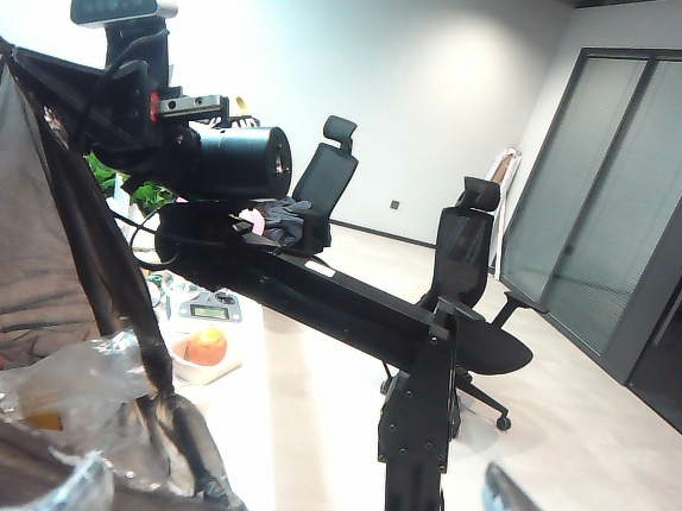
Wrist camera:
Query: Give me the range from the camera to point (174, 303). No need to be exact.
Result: Along the camera's viewing axis, point (174, 303) is 48 in out.
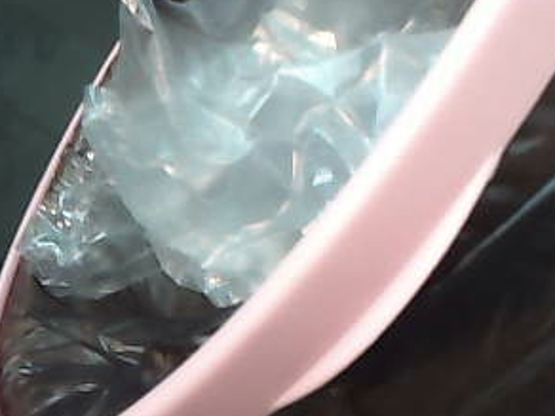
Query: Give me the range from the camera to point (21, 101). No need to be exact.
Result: Along the camera's viewing axis, point (21, 101) is 113 in out.
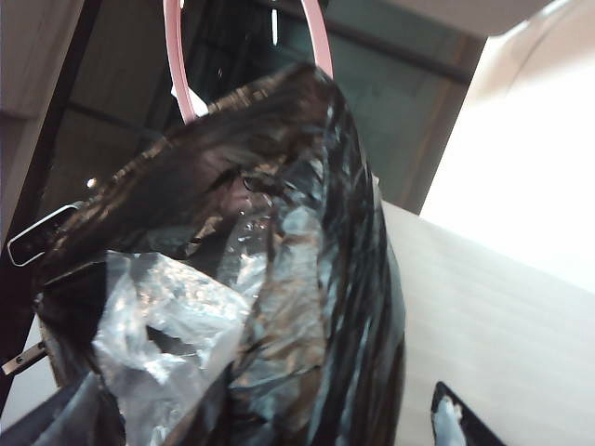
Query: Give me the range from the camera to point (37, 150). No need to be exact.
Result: Along the camera's viewing axis, point (37, 150) is 107 in out.
